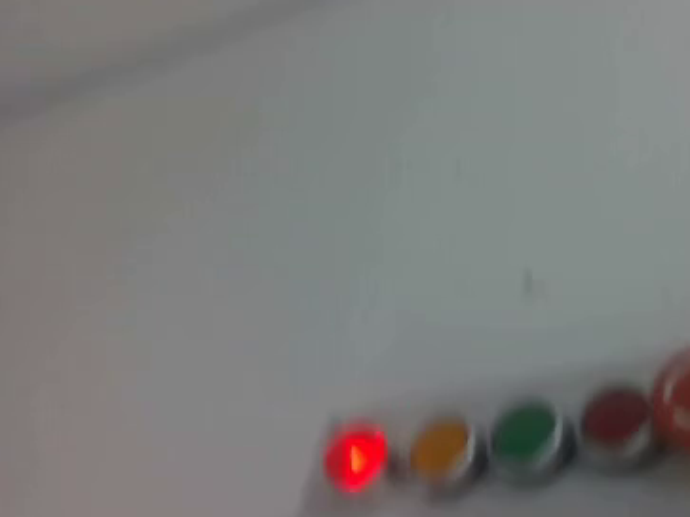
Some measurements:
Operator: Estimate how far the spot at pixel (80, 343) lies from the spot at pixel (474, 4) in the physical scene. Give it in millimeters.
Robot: My estimate is 350 millimeters.
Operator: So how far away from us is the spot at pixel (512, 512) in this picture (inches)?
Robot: The spot at pixel (512, 512) sits about 14.7 inches away.
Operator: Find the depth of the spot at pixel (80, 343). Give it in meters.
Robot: Its depth is about 0.785 meters.
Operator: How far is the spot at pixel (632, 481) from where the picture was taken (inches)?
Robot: 13.9 inches or so.
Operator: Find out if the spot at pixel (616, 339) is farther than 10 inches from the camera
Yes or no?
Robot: Yes.
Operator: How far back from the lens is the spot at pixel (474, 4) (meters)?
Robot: Its depth is about 0.776 meters.
